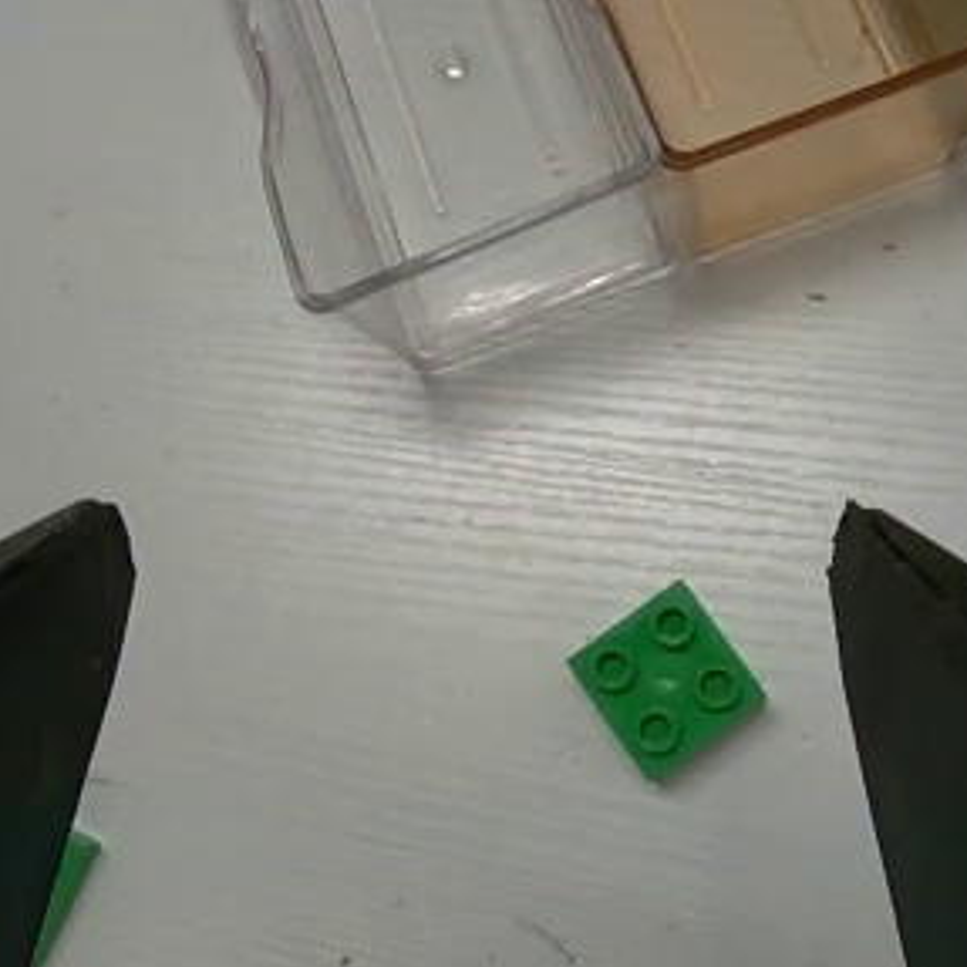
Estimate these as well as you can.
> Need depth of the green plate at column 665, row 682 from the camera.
Somewhere near 0.288 metres.
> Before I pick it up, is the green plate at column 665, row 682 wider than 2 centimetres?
yes
